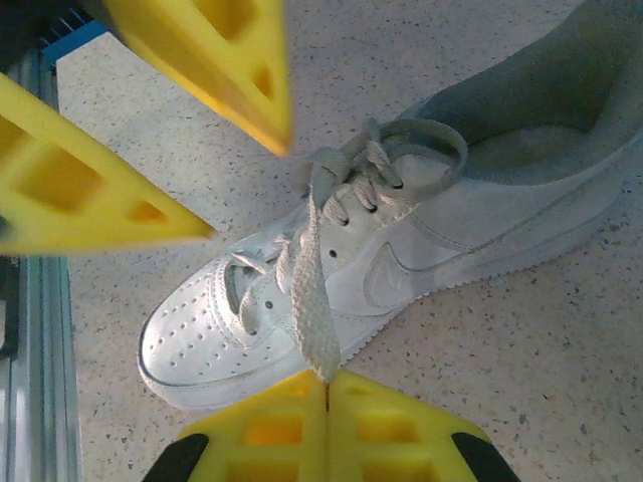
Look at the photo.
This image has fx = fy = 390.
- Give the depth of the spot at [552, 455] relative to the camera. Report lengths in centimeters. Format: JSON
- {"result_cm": 18.6}
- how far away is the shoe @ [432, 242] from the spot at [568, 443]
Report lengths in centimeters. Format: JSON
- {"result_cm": 12.5}
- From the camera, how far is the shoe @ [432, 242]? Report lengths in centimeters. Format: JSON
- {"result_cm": 15.5}
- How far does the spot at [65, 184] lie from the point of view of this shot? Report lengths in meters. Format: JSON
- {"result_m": 0.070}
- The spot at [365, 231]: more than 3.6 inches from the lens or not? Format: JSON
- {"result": true}
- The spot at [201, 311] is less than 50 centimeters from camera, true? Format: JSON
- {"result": true}
